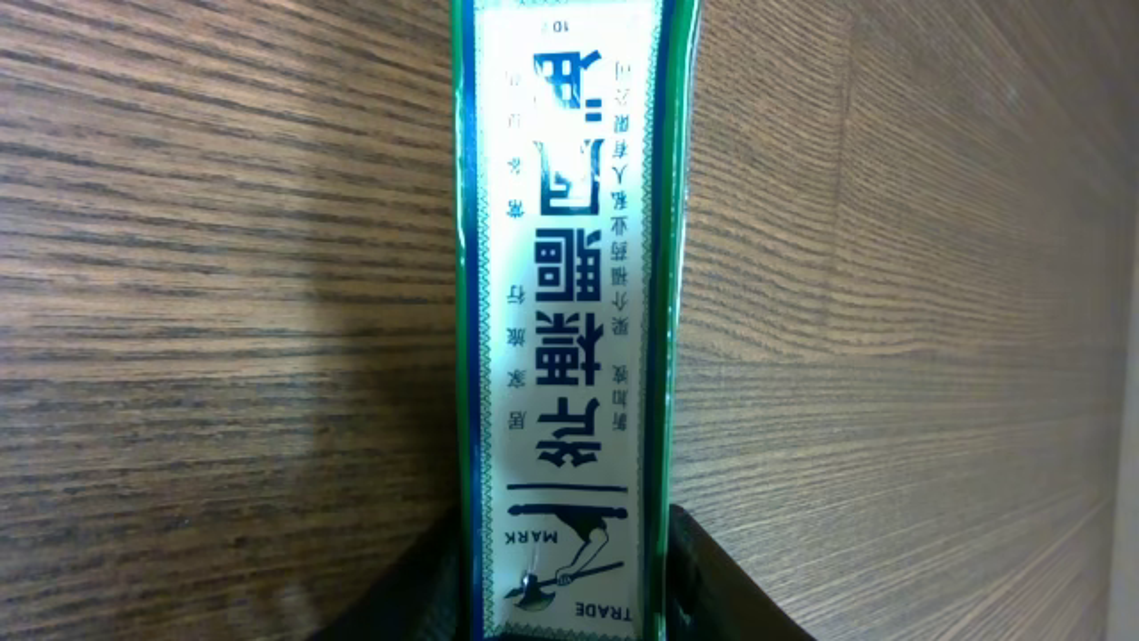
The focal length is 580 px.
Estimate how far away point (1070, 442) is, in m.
0.357
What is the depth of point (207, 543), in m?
0.075
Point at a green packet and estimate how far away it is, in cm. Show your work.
Pixel: (575, 68)
Endpoints: (458, 319), (677, 319)
Size in pixels = 677 - 458 = 219 px
Physical size ~ 2.8 cm
Distance from the camera = focal length * physical size / size in pixels = 580 * 2.8 / 219 = 7.4 cm
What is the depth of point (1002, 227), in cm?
26.1
